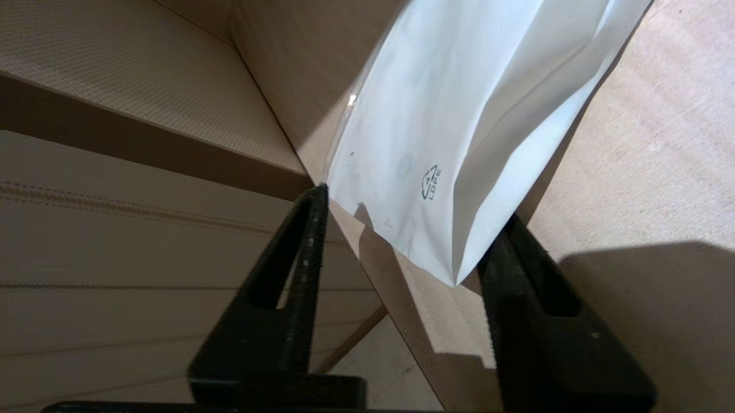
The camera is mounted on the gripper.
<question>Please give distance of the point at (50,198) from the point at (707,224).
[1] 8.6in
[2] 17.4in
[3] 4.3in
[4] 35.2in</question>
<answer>[2]</answer>
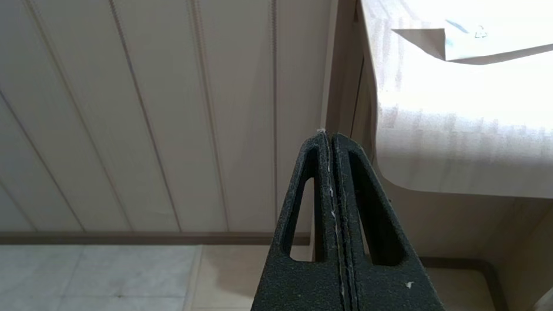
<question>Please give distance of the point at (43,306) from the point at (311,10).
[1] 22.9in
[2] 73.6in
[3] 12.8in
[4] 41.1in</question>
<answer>[4]</answer>
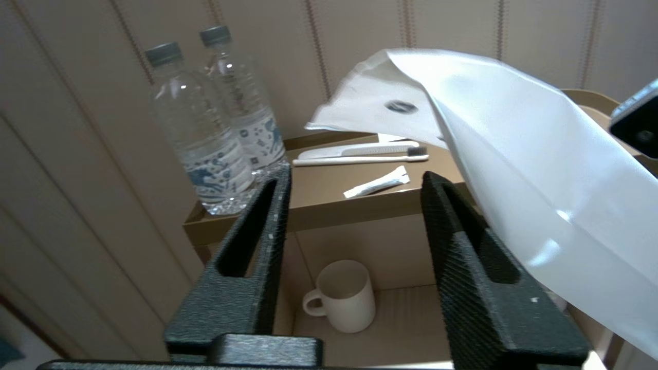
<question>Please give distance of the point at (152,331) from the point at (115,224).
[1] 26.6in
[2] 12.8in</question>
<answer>[2]</answer>
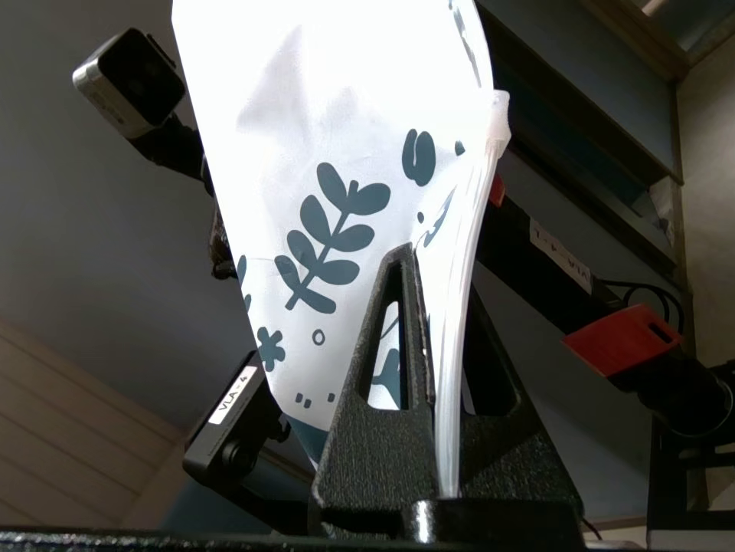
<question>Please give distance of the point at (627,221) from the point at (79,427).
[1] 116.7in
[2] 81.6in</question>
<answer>[2]</answer>
